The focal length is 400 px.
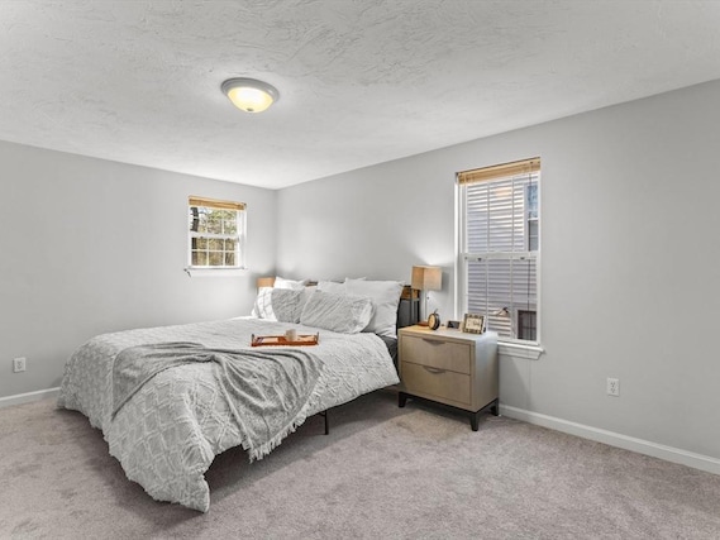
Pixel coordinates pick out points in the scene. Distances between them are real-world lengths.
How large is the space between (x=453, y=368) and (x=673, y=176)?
1968 millimetres

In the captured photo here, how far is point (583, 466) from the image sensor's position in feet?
8.00

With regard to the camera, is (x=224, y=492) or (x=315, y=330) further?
(x=315, y=330)

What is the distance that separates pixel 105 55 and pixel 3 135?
2.13 meters

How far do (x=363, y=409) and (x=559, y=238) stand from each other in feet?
7.02

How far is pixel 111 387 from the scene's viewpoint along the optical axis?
2.62 meters

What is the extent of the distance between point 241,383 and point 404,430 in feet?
4.38

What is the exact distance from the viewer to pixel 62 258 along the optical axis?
12.7ft

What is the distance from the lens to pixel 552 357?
304 centimetres

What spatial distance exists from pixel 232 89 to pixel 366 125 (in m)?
1.12

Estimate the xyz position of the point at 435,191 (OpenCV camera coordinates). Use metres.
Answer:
(0.73, -0.75, 3.79)

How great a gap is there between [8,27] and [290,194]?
363 centimetres

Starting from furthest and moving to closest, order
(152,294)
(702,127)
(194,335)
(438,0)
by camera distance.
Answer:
(152,294)
(194,335)
(702,127)
(438,0)

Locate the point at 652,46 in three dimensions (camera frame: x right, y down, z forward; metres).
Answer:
(1.51, -1.16, 2.02)

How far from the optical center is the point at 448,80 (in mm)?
2422

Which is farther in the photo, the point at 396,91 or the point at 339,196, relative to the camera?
the point at 339,196

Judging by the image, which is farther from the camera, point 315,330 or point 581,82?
point 315,330

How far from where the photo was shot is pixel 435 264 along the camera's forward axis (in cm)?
378

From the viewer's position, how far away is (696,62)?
218 cm

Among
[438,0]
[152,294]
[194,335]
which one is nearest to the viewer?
[438,0]

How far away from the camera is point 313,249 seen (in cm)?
512

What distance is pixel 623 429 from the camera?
269cm

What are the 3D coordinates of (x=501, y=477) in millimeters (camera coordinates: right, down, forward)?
(837, 1222, 2322)
